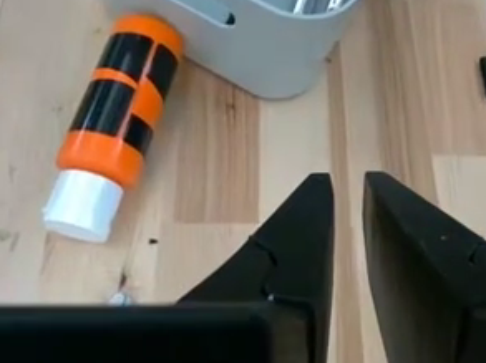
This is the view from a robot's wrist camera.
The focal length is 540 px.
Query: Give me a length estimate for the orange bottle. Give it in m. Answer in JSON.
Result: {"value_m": 0.100}
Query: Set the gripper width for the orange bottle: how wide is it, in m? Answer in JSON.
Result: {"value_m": 0.032}
